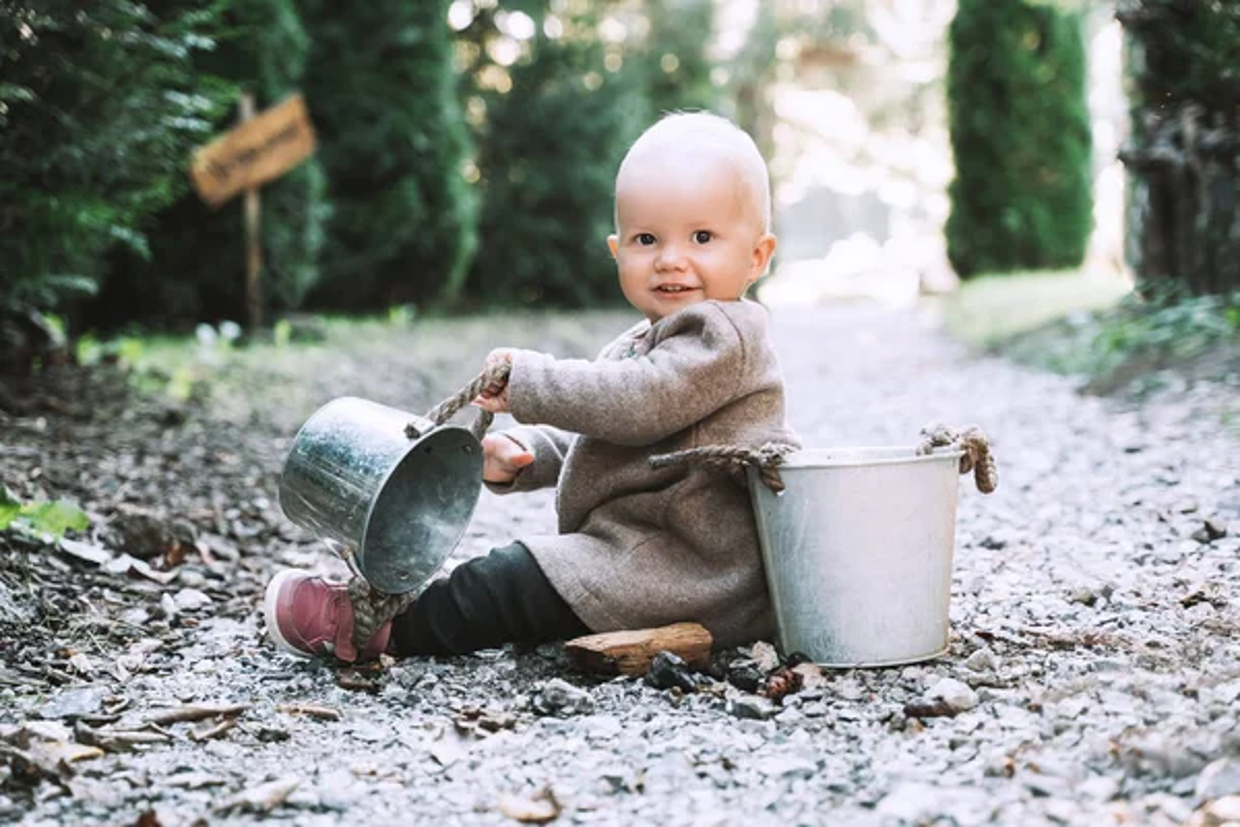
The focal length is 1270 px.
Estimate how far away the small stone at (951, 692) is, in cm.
204.3
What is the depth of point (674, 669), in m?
2.234
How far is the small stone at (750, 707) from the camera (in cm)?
206.4
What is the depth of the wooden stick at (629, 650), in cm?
229.7
